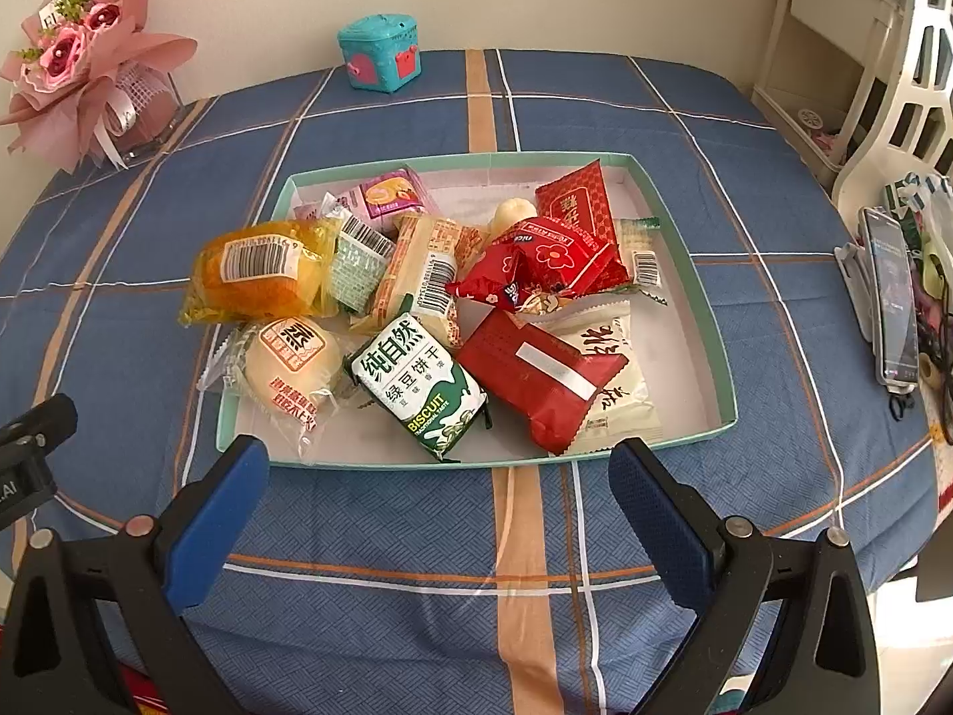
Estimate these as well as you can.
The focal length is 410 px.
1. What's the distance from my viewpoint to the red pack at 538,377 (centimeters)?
Approximately 19.1 centimeters.
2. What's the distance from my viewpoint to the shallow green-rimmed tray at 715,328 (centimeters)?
Approximately 20.6 centimeters.
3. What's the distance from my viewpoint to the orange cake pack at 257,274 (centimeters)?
Approximately 20.0 centimeters.
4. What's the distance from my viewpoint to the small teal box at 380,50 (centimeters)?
Approximately 38.9 centimeters.
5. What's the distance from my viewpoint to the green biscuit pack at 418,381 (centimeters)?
Approximately 19.5 centimeters.
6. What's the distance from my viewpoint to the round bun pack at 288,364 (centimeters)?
Approximately 20.2 centimeters.
